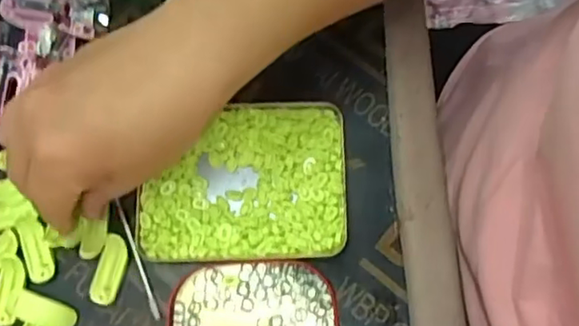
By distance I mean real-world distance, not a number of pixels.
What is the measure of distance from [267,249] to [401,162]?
0.098 meters

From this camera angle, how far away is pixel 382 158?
387mm

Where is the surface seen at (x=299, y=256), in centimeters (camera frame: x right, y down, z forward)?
(0.6, 5.5, 35.9)

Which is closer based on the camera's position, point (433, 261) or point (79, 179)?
point (79, 179)

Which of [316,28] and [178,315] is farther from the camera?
[178,315]

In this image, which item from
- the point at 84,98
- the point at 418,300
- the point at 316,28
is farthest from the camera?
the point at 418,300

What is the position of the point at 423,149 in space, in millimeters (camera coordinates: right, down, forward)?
(84, -8, 378)

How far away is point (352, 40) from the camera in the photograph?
40.6 cm

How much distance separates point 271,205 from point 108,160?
114 millimetres

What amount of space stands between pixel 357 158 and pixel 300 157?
0.037m

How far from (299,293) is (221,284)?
0.047 m

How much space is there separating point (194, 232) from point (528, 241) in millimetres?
190

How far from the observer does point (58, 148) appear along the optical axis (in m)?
0.282

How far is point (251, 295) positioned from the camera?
0.368 meters

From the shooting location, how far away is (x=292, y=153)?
37.8 centimetres

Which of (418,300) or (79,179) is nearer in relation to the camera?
(79,179)

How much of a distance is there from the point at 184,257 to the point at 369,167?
0.128 meters

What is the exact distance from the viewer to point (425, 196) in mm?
371

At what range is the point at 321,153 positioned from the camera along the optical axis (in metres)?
0.378

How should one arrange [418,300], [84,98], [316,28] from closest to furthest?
[84,98]
[316,28]
[418,300]

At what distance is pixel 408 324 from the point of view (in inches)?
14.20

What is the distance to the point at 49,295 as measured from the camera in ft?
1.212

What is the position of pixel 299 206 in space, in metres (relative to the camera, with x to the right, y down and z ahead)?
(0.006, 0.027, 0.370)
